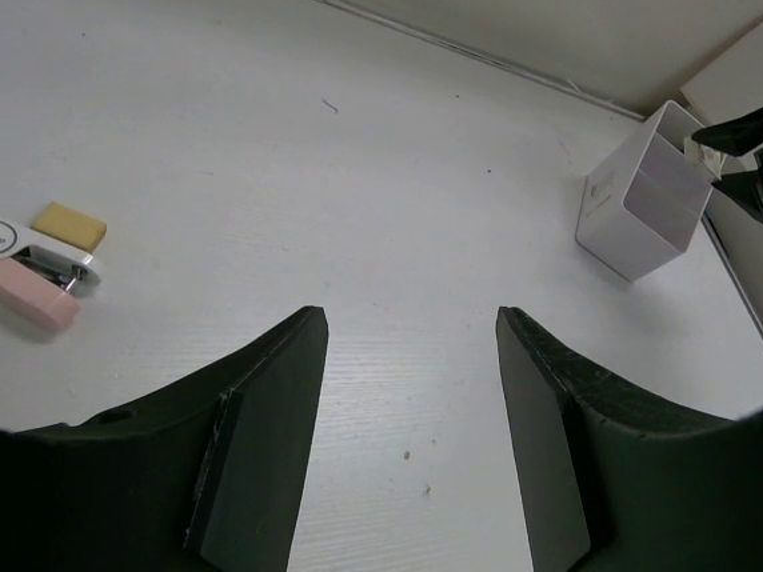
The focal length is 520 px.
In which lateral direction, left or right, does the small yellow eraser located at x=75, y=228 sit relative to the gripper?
left
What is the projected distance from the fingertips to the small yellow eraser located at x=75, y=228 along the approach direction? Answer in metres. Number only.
0.128
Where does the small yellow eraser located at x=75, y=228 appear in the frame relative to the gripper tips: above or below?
above
